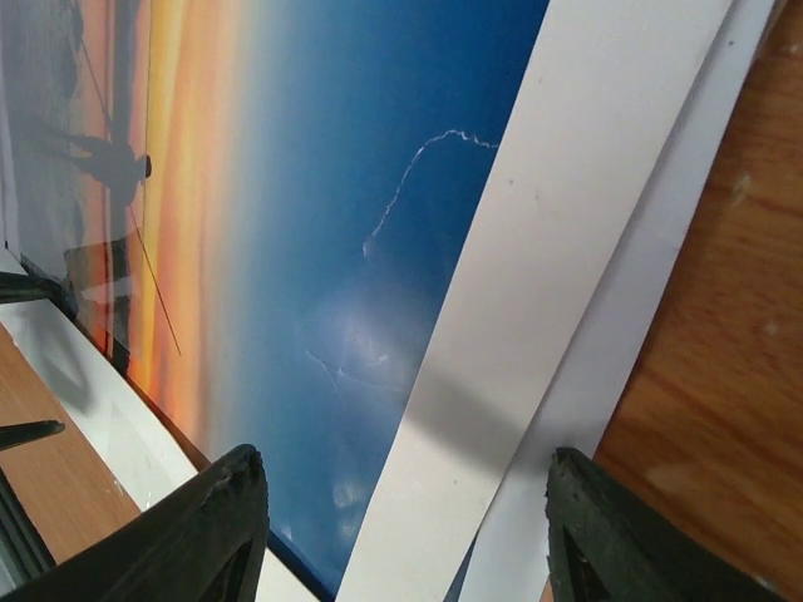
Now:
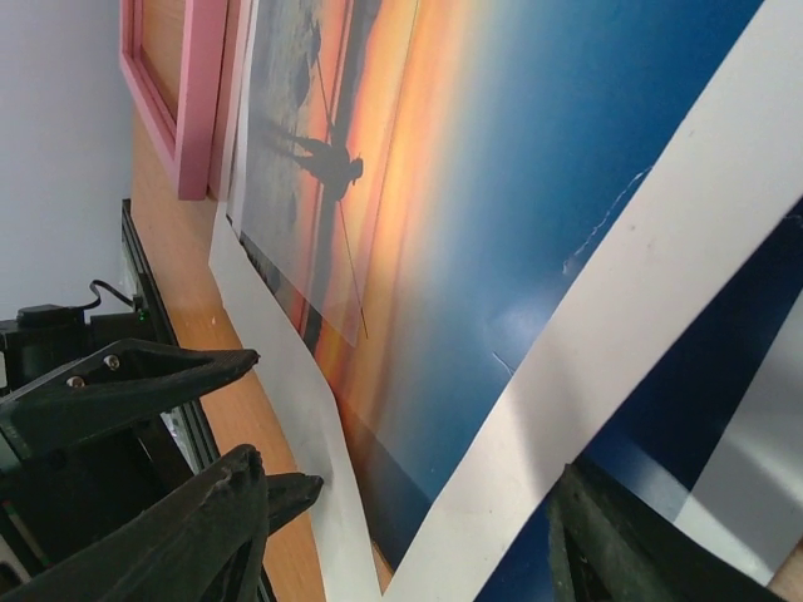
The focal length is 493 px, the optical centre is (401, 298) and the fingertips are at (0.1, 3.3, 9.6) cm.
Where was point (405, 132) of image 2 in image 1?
[190, 122]
